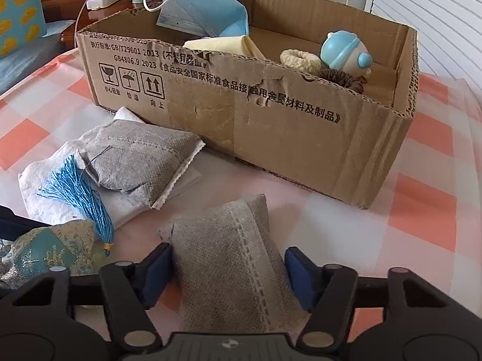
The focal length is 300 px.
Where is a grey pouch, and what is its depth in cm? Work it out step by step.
Location: (230, 266)
Edge pixels: (182, 296), (282, 260)
Size in pixels = √((282 - 182)² + (296 - 260)²) = 106 px
True size ≈ 4.8 cm
Depth = focal length × true size / size in pixels = 300 × 4.8 / 106 = 13.6 cm
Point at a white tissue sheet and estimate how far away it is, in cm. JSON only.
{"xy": [42, 210], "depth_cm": 17.7}
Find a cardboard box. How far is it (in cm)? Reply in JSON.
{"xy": [333, 140], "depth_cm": 16.0}
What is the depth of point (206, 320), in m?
0.122
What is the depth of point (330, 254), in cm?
16.8
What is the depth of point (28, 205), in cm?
18.2
